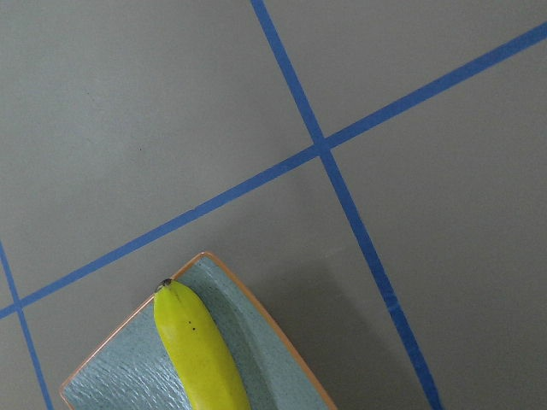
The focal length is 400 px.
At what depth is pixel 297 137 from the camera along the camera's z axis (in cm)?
33.3

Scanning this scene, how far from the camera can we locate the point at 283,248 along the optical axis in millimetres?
341

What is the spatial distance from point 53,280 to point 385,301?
361mm

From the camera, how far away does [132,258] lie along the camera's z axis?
15.81 inches

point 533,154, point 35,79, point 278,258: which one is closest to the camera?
point 533,154

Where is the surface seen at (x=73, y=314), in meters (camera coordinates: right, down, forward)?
(-0.219, 0.119, 0.435)

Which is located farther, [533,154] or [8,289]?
[8,289]

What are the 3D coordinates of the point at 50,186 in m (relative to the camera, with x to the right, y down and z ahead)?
(-0.248, -0.022, 0.442)

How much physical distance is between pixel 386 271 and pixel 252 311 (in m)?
0.109

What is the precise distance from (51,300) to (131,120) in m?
0.226

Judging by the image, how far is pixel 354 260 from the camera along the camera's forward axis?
31.8 cm

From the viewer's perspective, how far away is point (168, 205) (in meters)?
0.383

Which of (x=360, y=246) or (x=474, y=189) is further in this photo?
(x=360, y=246)

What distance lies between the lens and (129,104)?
1.305 feet

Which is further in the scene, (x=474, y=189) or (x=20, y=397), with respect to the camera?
(x=20, y=397)

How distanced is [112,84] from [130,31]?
0.055 m

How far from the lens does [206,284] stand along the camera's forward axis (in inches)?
11.91

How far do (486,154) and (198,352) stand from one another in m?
0.249

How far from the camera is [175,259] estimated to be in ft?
1.254

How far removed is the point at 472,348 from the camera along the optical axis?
28.8 cm

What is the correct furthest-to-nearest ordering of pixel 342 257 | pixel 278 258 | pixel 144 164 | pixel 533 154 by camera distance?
pixel 144 164
pixel 278 258
pixel 342 257
pixel 533 154

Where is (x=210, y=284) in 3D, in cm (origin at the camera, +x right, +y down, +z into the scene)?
(-4.8, 5.9, 30.0)

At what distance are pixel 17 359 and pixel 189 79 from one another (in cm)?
39.1
